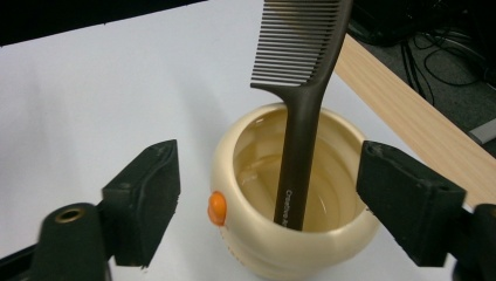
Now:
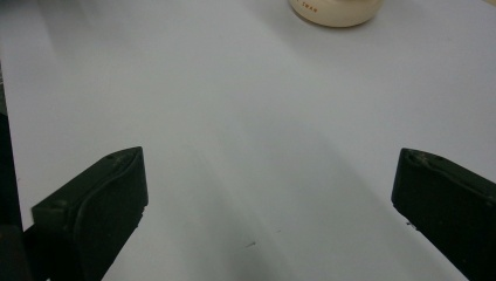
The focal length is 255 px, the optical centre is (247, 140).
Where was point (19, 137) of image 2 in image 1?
out of view
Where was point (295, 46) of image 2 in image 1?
out of view
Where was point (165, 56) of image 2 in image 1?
out of view
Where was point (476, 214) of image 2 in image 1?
on the gripper
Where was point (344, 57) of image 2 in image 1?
out of view
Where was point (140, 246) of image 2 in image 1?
out of view
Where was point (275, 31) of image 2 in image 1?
[192, 270]
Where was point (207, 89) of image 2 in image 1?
out of view
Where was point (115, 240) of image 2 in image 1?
on the gripper
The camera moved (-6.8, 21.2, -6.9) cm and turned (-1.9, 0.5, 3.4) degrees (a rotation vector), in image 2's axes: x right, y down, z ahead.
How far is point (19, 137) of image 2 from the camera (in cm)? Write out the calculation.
In image 1: out of view, so can't triangulate
Depth by eye ≈ 19.7 cm
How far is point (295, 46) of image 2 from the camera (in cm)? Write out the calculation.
In image 1: out of view, so can't triangulate
Depth by eye ≈ 25.5 cm
